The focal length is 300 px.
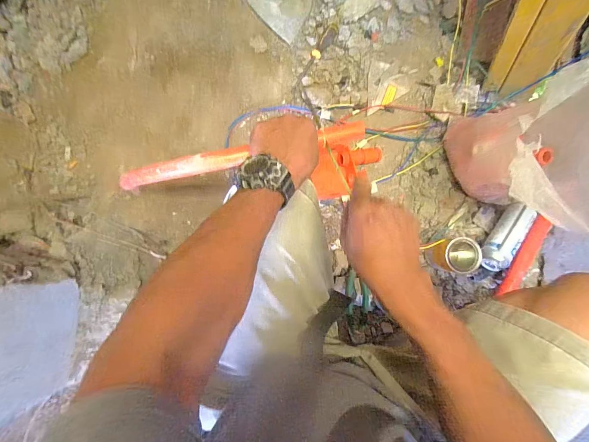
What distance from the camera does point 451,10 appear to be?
86.3cm

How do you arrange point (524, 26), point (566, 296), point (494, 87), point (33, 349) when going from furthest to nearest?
point (494, 87) > point (524, 26) > point (33, 349) > point (566, 296)

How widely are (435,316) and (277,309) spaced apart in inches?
7.84

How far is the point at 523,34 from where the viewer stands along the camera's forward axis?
67.0 cm

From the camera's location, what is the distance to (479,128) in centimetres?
67.2

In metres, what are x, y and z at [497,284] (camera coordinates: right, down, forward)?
(0.514, 0.160, 0.761)

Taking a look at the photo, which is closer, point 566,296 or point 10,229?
point 566,296

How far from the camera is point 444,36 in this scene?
2.849 feet

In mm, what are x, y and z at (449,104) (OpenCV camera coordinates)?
(420, -316, 817)

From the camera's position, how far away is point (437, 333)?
30.3 cm

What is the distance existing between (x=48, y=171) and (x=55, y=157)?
0.123 feet

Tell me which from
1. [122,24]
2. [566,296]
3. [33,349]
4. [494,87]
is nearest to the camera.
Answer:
[566,296]

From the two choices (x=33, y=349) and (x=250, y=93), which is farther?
(x=250, y=93)

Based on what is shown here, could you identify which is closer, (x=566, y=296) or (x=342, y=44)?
(x=566, y=296)

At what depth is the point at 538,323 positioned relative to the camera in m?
0.40

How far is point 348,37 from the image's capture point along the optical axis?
2.758 feet

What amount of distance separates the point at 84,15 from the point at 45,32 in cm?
11.7

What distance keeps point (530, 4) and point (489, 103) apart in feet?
0.92

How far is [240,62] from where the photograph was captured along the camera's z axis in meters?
0.77

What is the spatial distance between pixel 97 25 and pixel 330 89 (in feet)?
2.03

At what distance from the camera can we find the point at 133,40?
715mm

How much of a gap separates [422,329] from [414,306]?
2.4 centimetres

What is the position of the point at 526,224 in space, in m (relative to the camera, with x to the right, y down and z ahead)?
(0.560, 0.009, 0.726)
